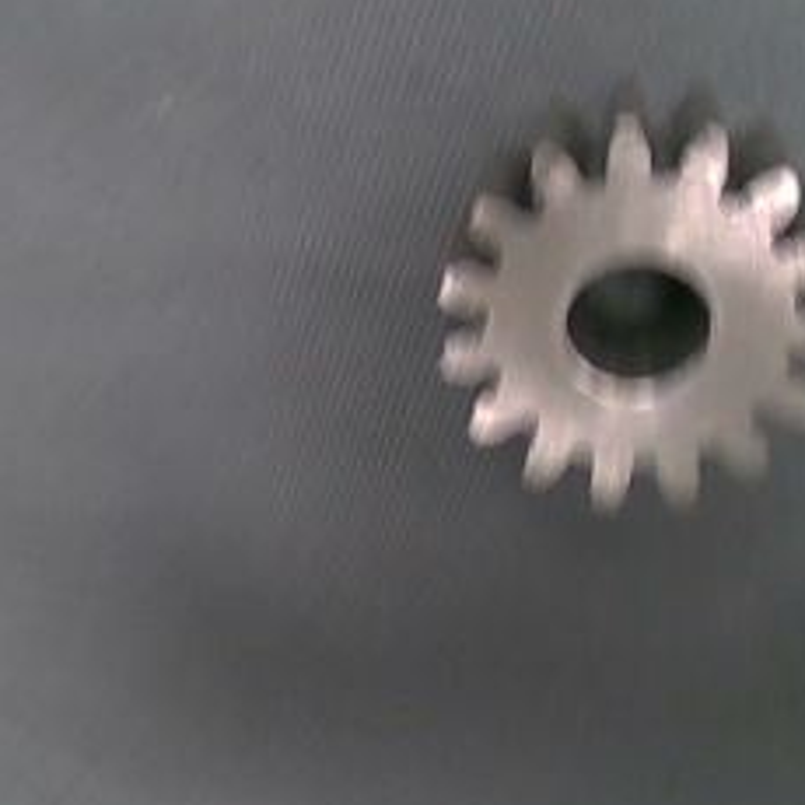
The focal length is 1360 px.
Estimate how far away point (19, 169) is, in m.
0.174
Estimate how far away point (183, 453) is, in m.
0.188
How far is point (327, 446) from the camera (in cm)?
18.3
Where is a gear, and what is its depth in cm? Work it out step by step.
Position in the image: (684, 236)
Opposite edges: (644, 131), (644, 463)
Size in the image = 463 - 131 = 332 px
Real size ≈ 3.6 cm
Distance = focal length * real size / size in the image = 1360 * 3.6 / 332 = 14.7 cm
